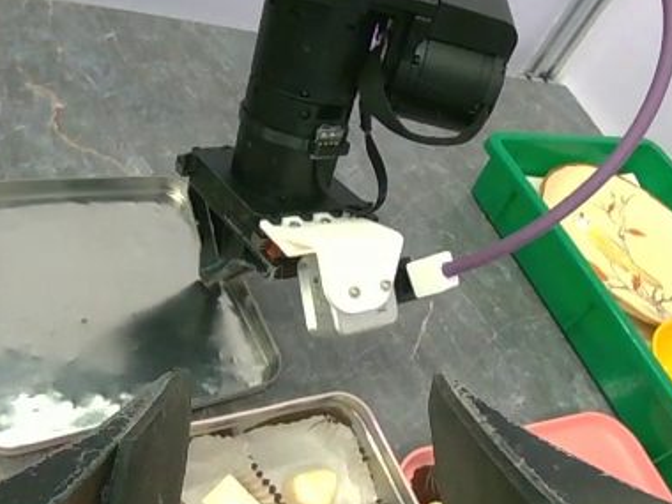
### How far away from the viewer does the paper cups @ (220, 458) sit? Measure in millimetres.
Maybe 360 millimetres.

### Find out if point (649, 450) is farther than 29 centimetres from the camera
yes

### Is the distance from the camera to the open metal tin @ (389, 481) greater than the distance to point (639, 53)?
no

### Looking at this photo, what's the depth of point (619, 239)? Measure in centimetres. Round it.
Estimated at 67 centimetres.

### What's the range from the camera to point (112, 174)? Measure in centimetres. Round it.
About 51 centimetres from the camera.

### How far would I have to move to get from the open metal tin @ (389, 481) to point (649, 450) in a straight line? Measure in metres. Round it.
Looks like 0.25 metres.

